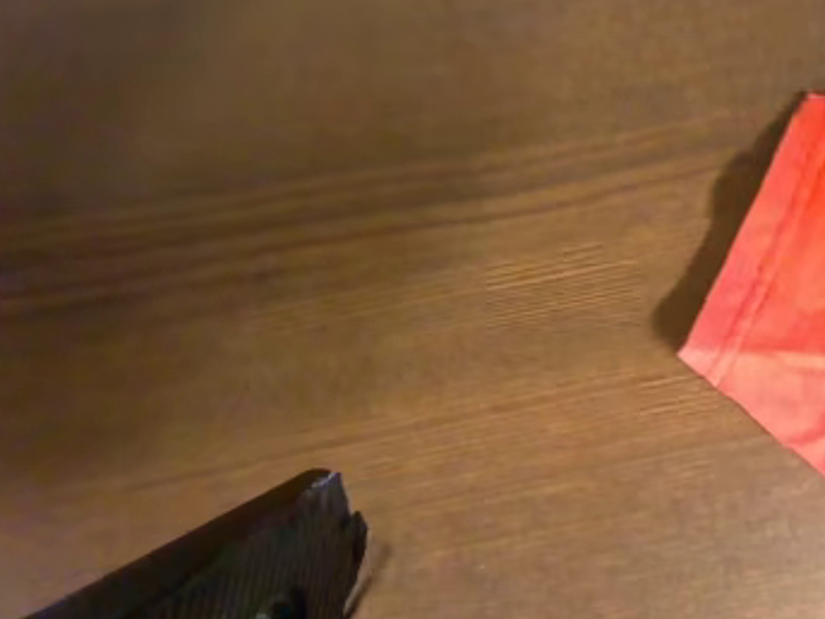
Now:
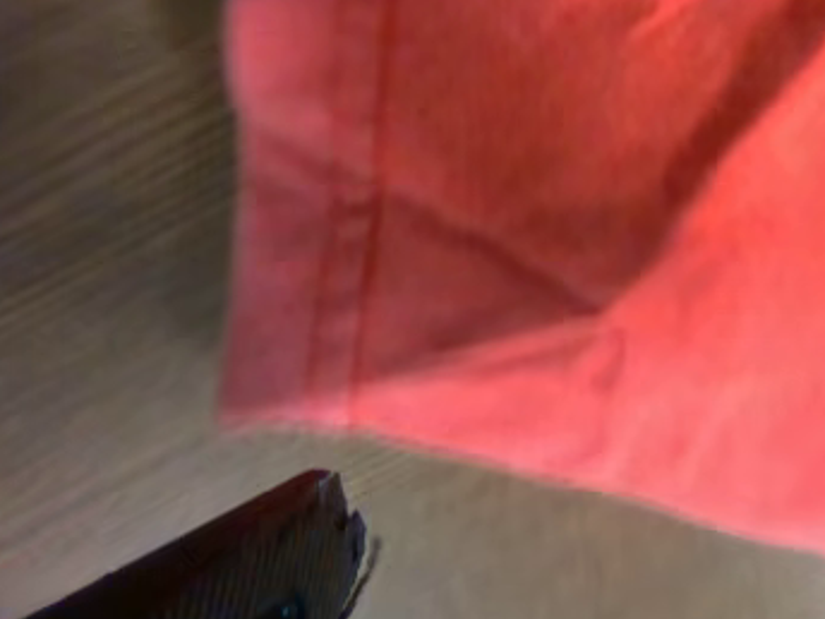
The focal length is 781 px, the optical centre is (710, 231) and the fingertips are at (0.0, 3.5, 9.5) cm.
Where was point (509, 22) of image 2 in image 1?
out of view
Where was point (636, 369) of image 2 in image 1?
out of view
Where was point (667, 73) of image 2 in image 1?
out of view
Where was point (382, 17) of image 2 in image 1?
[800, 215]
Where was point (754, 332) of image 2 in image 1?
out of view
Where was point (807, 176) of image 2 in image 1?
out of view
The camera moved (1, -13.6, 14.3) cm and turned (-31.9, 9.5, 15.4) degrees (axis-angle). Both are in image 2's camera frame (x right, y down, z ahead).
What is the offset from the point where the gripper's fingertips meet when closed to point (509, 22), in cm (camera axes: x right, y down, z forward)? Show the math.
In image 1: out of view, so can't triangulate
Depth by eye ≈ 12.0 cm
Right of the camera = (x − centre x) × depth / focal length = (509 − 710) × 12.0 / 781 = -3.1 cm
Down from the camera = (y − centre y) × depth / focal length = (22 − 231) × 12.0 / 781 = -3.2 cm
Offset = (right, down, depth) − fingertips = (-3.1, -3.2, 12.0) − (0.0, 3.5, 9.5) = (-3.1, -6.7, 2.5) cm
If I closed now, would that point be between the fingertips? no
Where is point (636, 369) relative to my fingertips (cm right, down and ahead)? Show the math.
In image 1: out of view, so can't triangulate
Depth by eye ≈ 14.0 cm
Right of the camera = (x − centre x) × depth / focal length = (636 − 710) × 14.0 / 781 = -1.3 cm
Down from the camera = (y − centre y) × depth / focal length = (369 − 231) × 14.0 / 781 = 2.5 cm
Offset = (right, down, depth) − fingertips = (-1.3, 2.5, 14.0) − (0.0, 3.5, 9.5) = (-1.3, -1.0, 4.5) cm
If I closed now, would that point be between the fingertips? no
